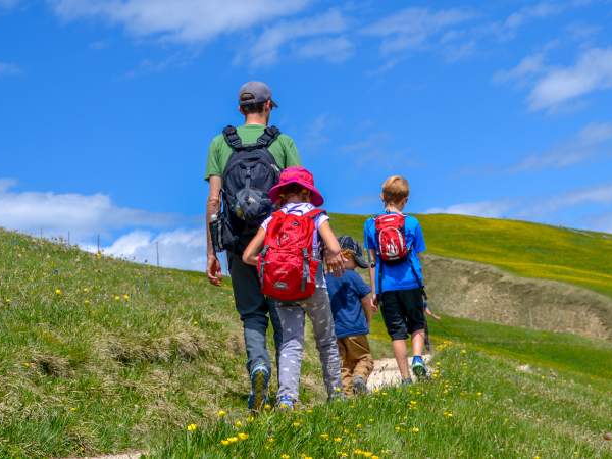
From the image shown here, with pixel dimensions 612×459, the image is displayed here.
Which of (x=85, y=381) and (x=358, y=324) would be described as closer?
(x=85, y=381)

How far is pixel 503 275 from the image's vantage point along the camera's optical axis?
58.6 metres

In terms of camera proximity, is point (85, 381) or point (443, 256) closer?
point (85, 381)

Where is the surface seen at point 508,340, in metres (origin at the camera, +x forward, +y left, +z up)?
(38.76, -10.07, -5.51)

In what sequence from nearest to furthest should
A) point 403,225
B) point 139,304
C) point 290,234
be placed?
point 290,234
point 403,225
point 139,304

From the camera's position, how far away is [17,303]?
36.3 feet

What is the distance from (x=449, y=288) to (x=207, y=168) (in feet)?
174

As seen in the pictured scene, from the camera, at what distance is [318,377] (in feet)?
49.9

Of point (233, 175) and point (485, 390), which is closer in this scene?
point (233, 175)

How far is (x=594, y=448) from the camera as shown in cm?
935

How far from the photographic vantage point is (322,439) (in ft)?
21.2

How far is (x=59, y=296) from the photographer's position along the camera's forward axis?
12095 mm

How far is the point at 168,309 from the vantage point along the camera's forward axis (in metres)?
13.9

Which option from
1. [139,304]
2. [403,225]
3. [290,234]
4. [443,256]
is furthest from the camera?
[443,256]

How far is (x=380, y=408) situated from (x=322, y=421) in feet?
5.18

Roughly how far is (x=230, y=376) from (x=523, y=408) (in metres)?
4.96

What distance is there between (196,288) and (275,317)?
51.6 feet

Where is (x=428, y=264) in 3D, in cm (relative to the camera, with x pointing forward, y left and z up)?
(6332, -1000, -286)

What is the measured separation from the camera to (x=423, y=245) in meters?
11.7

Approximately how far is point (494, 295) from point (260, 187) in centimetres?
5098

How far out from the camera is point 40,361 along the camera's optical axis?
9204mm

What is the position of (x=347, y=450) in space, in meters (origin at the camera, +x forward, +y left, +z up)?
(6.34, -0.34, -1.80)

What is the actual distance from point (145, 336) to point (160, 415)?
2.33m
